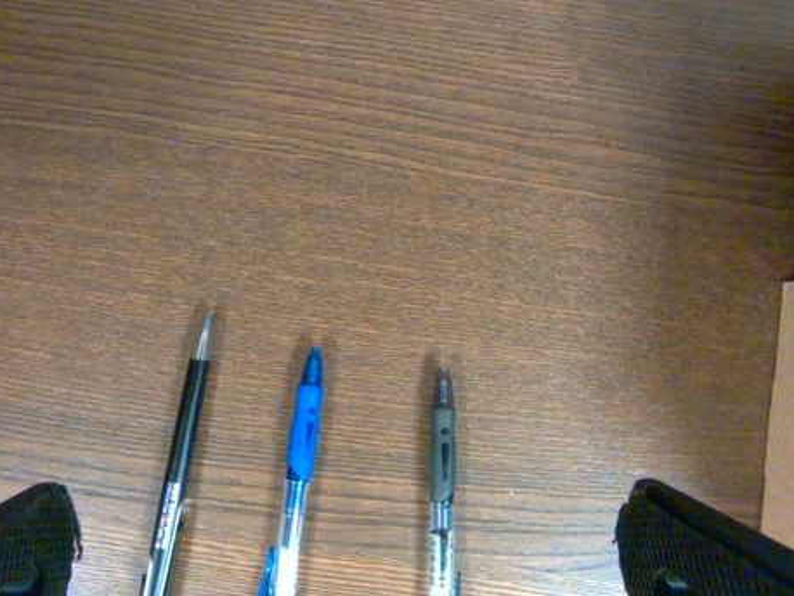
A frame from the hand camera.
(1) Which of the grey pen located at <442, 453> or the blue pen located at <279, 572> has the larger y coordinate if y increases upward in the image?
Solution: The grey pen.
(2) For a person standing opposite the camera and facing it, which side of the grey pen located at <442, 453> is the blue pen located at <279, 572> on from their point of view, right or left?
Solution: Right.
(3) Were the photo reflected across its vertical midline, where would the black pen located at <169, 520> end up, left or right?
Solution: Right.
(4) If someone wants to set a spoon beside the black pen located at <169, 520> on the side opposite the gripper, which side, left or right, in the camera's view should they use?
Solution: Left.
